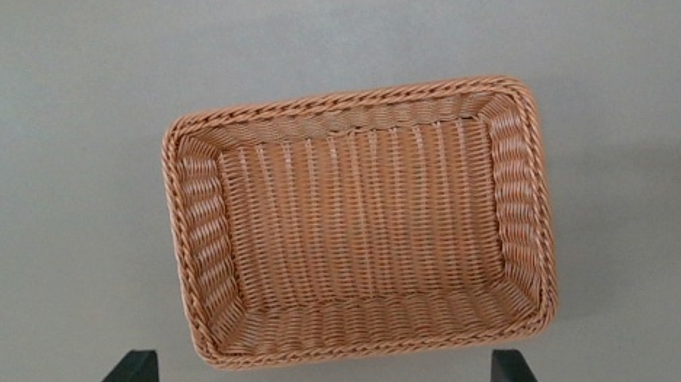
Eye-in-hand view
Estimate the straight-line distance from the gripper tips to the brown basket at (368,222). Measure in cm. The straight-line distance between the gripper tips and the brown basket is 40.8 cm.
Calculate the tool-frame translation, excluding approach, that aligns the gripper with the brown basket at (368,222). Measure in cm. The alignment correction needed for the brown basket at (368,222) in the gripper's own frame is 1.6 cm right and 4.7 cm down.
